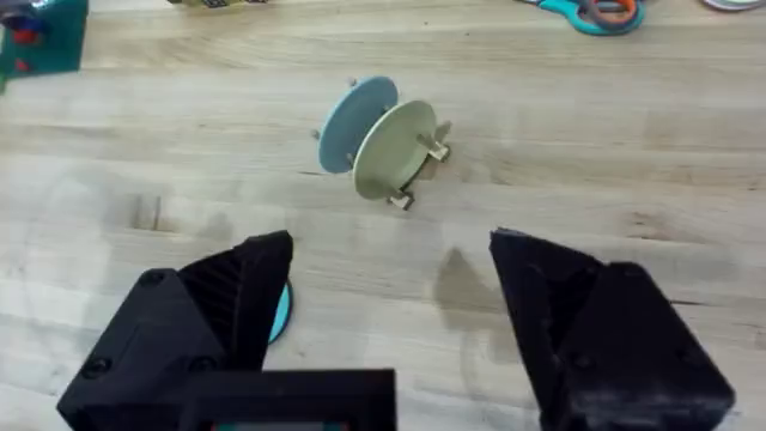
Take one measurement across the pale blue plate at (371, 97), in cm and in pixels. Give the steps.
Actual size ≈ 10.6 cm
Opposite edges: (323, 167), (385, 77)
Size in the image = √((385 − 323)² + (167 − 77)²) = 109 px
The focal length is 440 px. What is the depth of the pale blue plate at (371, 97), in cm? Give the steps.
Distance = focal length × actual size ÷ size in the image = 440 × 10.6 ÷ 109 = 42.8 cm
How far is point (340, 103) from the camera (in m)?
0.402
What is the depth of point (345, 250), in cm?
50.8
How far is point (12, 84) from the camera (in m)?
0.687
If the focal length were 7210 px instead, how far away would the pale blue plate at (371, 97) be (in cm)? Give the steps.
Distance = focal length × actual size ÷ size in the image = 7210 × 10.6 ÷ 109 = 701.2 cm
